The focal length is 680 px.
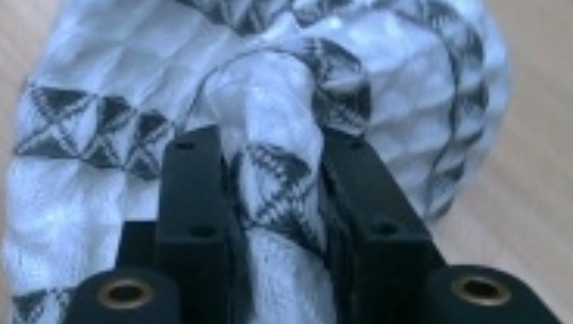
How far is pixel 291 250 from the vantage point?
8.6 cm

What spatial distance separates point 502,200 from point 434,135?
2.93 inches

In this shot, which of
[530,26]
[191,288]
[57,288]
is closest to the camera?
[191,288]

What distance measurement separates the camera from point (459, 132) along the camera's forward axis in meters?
0.129

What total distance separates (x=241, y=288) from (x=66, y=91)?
48mm

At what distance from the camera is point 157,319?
65 millimetres

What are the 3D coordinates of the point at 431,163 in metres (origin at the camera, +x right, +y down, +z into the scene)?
(0.027, 0.000, 0.132)

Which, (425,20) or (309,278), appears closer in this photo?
(309,278)

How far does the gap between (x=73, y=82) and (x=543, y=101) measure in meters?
0.150

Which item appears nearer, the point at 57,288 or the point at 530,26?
the point at 57,288

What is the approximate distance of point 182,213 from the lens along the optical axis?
8.0 centimetres

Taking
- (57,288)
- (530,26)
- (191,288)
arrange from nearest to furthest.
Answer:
(191,288) < (57,288) < (530,26)

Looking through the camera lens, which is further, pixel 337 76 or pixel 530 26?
pixel 530 26

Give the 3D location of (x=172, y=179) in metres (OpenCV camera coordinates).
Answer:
(-0.015, 0.002, 0.087)

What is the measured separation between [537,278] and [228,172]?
0.115 metres

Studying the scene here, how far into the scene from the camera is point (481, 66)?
12.2 centimetres

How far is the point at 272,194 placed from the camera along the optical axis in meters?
0.089

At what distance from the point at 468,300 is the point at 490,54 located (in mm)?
65

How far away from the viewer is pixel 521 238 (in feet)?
0.609

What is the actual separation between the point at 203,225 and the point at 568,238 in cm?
13.9

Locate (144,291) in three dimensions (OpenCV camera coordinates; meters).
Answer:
(-0.015, 0.013, 0.070)

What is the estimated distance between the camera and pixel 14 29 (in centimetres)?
17.7

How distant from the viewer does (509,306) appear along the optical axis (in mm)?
70
